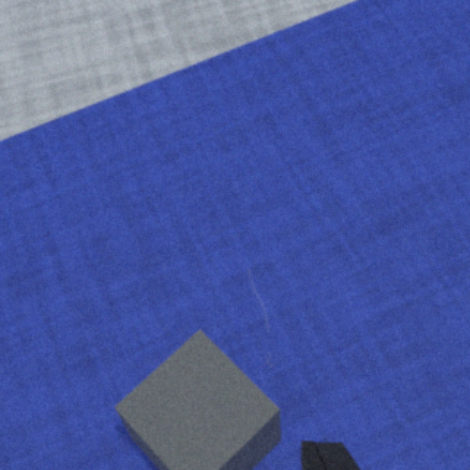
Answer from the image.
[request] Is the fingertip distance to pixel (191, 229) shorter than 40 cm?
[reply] Yes.
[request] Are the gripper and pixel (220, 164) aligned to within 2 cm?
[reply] No.
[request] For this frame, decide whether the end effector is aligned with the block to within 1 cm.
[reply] No.
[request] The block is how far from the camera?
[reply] Around 23.3 cm.
